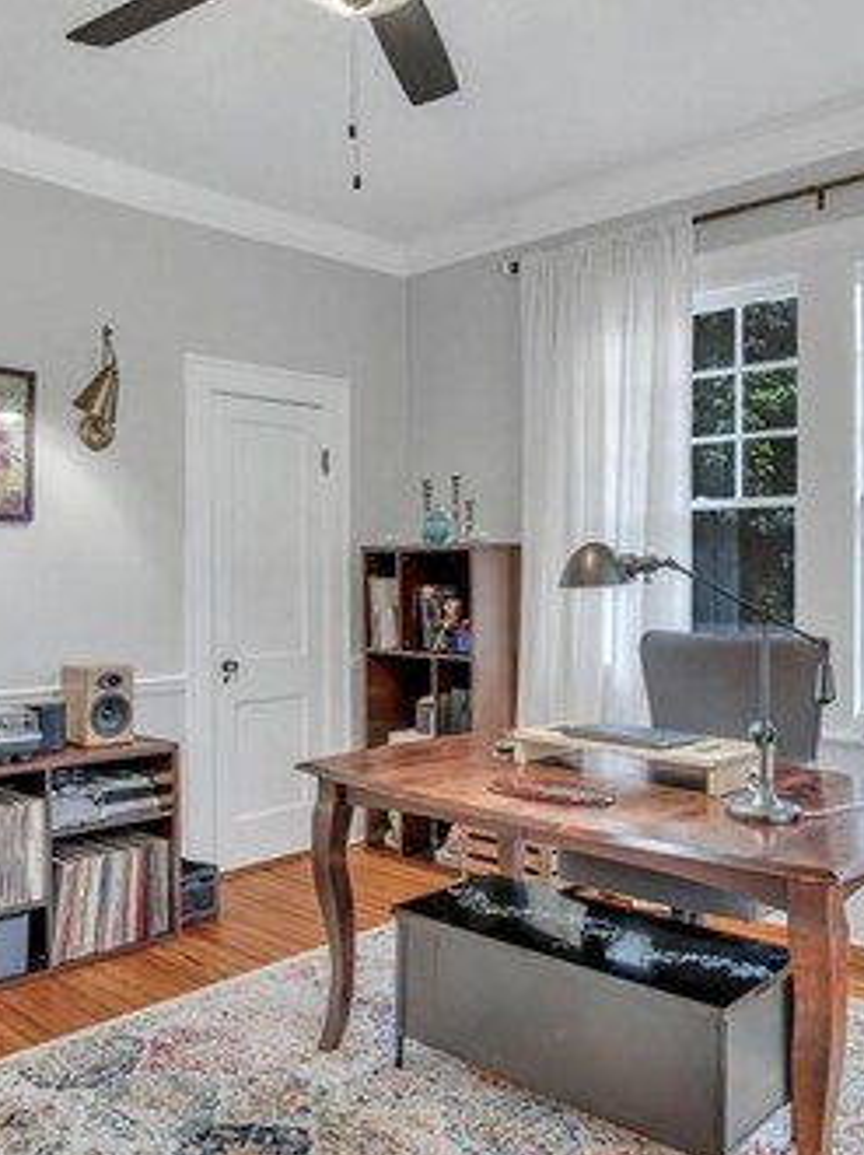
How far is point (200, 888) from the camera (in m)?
3.619
